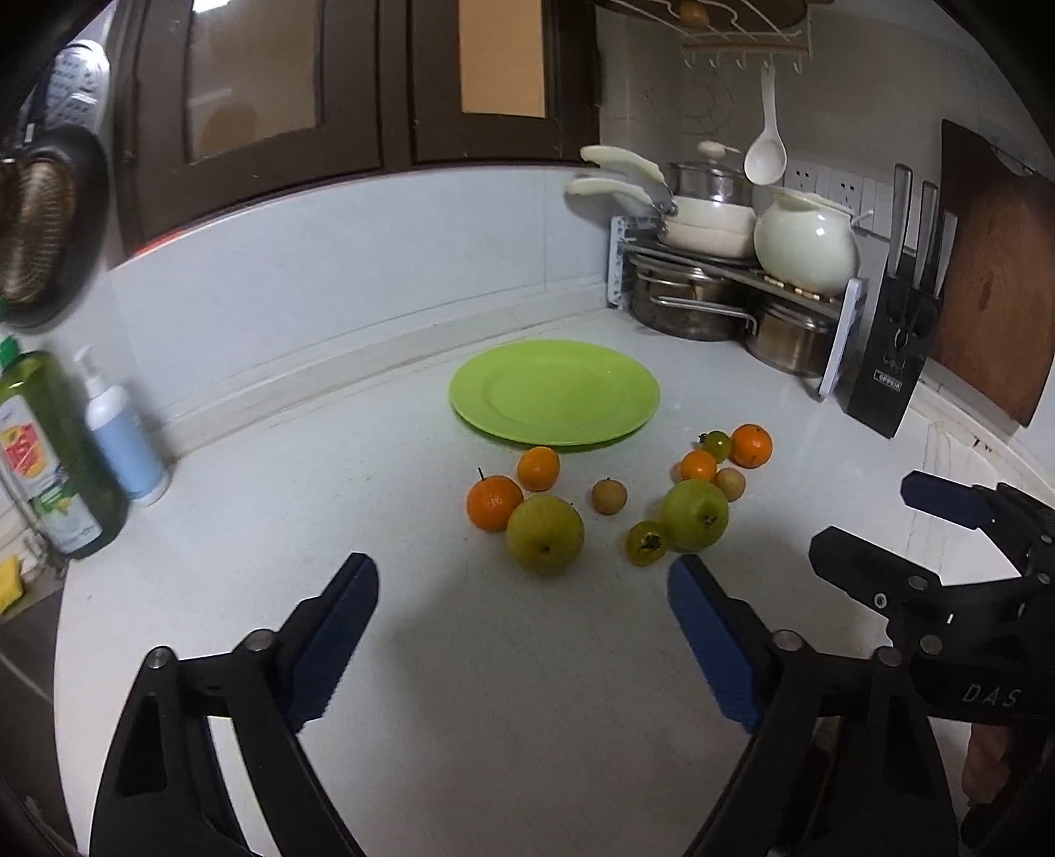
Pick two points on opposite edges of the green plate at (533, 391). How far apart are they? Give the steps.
Real size ≈ 21.8 cm
Edge pixels: (450, 393), (659, 393)
Apparent size = 659 − 450 = 209 px
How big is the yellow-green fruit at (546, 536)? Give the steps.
Real size ≈ 4.9 cm
Edge pixels: (517, 507), (572, 562)
Apparent size = √((572 − 517)² + (562 − 507)²) = 78 px
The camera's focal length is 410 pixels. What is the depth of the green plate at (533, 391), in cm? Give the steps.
Distance from the camera = focal length × real size ÷ apparent size = 410 × 21.8 ÷ 209 = 42.8 cm
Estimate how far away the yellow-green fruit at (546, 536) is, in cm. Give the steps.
Distance from the camera = focal length × real size ÷ apparent size = 410 × 4.9 ÷ 78 = 25.8 cm
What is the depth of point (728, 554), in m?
0.261
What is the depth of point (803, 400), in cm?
43.6
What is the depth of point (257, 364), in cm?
40.4
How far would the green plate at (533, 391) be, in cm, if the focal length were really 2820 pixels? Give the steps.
Distance from the camera = focal length × real size ÷ apparent size = 2820 × 21.8 ÷ 209 = 294.1 cm
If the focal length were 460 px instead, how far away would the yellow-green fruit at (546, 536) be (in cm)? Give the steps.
Distance from the camera = focal length × real size ÷ apparent size = 460 × 4.9 ÷ 78 = 28.9 cm
